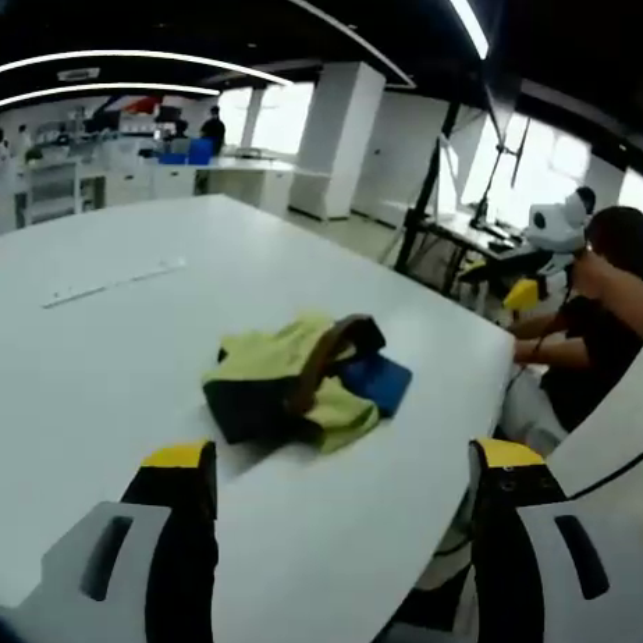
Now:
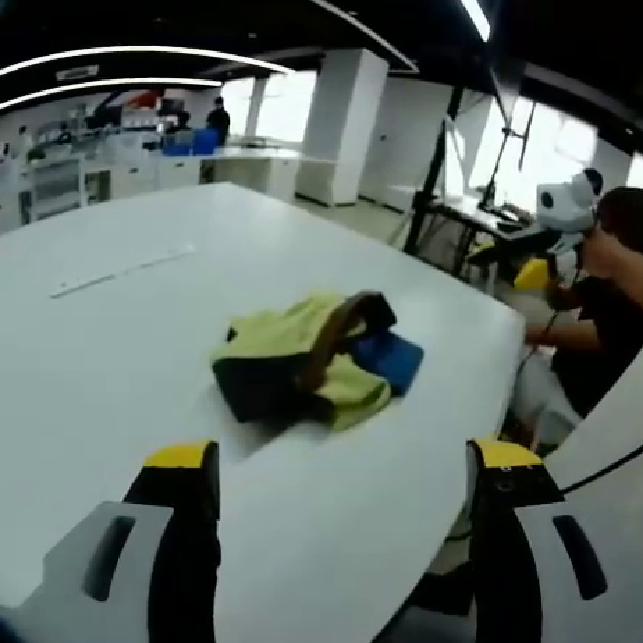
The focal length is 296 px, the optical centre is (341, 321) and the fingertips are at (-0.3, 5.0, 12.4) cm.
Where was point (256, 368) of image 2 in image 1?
[246, 390]
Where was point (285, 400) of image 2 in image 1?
[274, 423]
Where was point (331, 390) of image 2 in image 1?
[320, 413]
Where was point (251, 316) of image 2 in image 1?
[242, 336]
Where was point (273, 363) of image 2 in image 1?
[262, 386]
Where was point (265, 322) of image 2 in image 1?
[255, 343]
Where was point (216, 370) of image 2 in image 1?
[207, 391]
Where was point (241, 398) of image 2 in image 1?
[231, 421]
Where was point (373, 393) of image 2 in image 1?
[361, 416]
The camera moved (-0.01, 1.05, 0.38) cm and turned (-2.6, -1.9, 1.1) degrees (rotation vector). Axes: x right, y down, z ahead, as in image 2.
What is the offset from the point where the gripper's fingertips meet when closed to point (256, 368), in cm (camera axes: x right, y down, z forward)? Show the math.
Match in image 1: (246, 390)
Lens distortion: small
Corrected for the turn = (246, 390) rotated by (2.6, 1.9, -1.1) degrees = (259, 377)
Shift in y = 377 − 368 = 9 px, too small to triangulate
Estimated depth ≈ 25.3 cm
Right of the camera ≈ -7.5 cm
Down from the camera ≈ 4.1 cm
From the fingertips = (right, down, depth) − fingertips = (-7.5, 4.1, 25.3) − (-0.3, 5.0, 12.4) = (-7.2, -0.9, 12.9) cm
Would closing now pinch that exact spot? no
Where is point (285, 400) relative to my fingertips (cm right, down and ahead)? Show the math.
Match in image 1: (274, 423)
Lens distortion: small
Corrected for the turn = (274, 423) rotated by (2.6, 1.9, -1.1) degrees = (287, 409)
Shift in y = 409 − 400 = 9 px, too small to triangulate
Estimated depth ≈ 25.0 cm
Right of the camera ≈ -4.9 cm
Down from the camera ≈ 6.9 cm
From the fingertips = (right, down, depth) − fingertips = (-4.9, 6.9, 25.0) − (-0.3, 5.0, 12.4) = (-4.6, 1.9, 12.6) cm
Would closing now pinch that exact spot? no
